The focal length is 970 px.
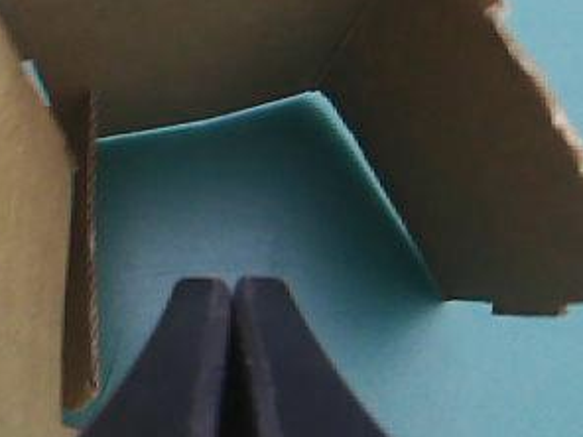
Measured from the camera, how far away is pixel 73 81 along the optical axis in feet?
1.006

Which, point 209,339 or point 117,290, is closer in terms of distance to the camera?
point 209,339

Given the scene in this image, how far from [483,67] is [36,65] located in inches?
5.16

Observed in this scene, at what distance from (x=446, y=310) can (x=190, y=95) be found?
133 mm

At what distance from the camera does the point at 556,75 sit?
1.393ft

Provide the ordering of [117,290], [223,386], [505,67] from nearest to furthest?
[223,386] → [505,67] → [117,290]

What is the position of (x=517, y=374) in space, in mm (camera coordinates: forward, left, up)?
(397, -86, -59)

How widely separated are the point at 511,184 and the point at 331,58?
9.5cm

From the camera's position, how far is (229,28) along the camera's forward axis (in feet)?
0.985

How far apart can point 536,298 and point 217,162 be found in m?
0.138

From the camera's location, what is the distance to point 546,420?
395 mm

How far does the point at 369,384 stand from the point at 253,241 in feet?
0.230

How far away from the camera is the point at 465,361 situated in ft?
1.296

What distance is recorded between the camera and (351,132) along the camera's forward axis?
1.325 feet

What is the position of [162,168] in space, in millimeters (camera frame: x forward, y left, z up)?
(394, 52, 20)

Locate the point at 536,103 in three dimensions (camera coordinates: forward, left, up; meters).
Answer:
(0.264, -0.065, 0.031)

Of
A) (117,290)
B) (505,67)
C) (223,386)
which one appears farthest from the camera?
(117,290)

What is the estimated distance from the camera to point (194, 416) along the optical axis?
8.9cm

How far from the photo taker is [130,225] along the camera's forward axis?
15.27 inches

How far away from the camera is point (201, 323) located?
0.106 m

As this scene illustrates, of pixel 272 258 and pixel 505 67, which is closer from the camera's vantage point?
pixel 505 67

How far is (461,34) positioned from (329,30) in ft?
0.213

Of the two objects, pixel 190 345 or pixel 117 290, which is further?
pixel 117 290
